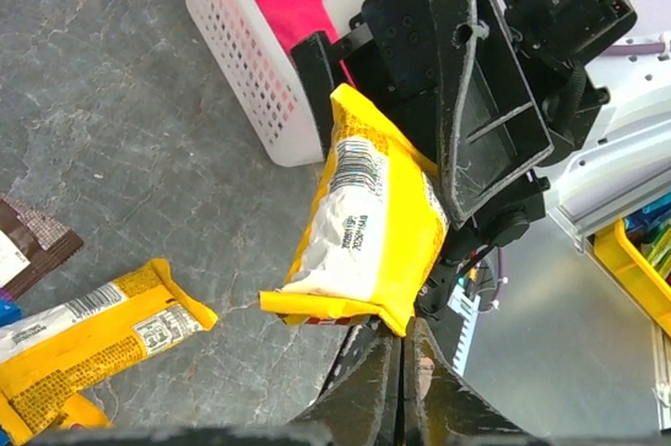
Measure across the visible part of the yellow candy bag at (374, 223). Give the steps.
Real size ≈ 4.1 cm
Edge pixels: (313, 202), (440, 247)
Size in pixels = √((440 − 313)² + (247 − 202)²) = 135 px
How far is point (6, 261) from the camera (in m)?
0.301
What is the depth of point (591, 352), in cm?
74.5
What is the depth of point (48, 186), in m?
0.348
